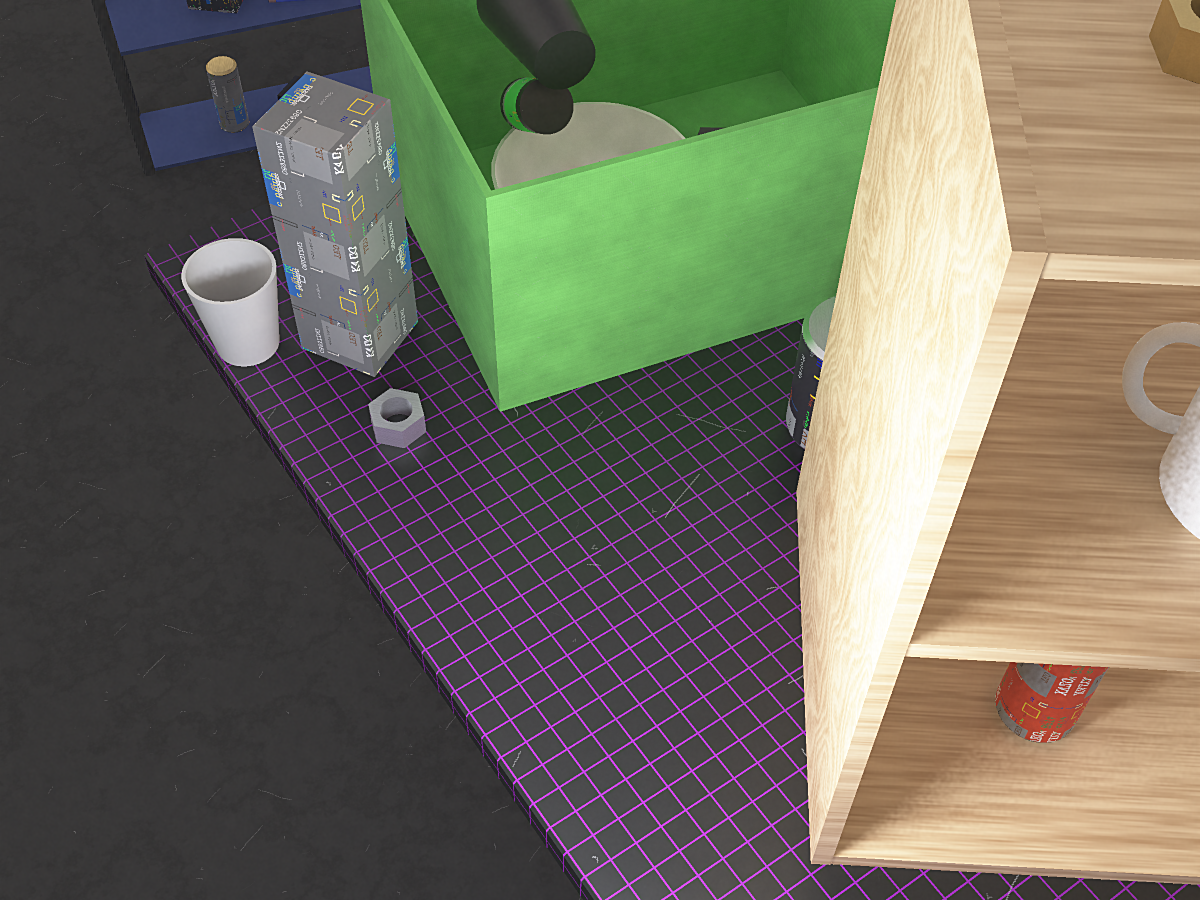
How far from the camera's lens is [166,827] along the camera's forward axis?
1811mm

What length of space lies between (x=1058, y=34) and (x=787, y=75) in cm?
83.5

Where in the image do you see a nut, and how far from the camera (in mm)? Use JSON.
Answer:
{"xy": [395, 406], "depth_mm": 1109}

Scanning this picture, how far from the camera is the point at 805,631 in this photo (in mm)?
982

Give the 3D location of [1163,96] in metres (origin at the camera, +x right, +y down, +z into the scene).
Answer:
(0.209, -0.131, 0.536)

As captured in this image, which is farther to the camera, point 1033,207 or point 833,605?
point 833,605

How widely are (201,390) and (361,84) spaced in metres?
0.770

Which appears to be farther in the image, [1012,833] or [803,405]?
[803,405]

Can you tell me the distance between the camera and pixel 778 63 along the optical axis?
54.05 inches

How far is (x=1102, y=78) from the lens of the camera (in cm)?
54.2

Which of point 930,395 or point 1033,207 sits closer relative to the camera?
point 1033,207

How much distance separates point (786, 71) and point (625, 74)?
167 mm

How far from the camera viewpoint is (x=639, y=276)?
1065mm

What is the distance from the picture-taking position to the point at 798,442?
1.096 meters

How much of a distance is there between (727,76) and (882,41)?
0.672 feet

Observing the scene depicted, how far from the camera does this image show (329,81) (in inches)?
39.75

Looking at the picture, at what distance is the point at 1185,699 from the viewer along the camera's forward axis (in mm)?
959

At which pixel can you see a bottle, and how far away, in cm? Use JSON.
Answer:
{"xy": [536, 106], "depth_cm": 112.0}

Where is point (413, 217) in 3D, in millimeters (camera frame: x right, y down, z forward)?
(-158, -196, 1219)
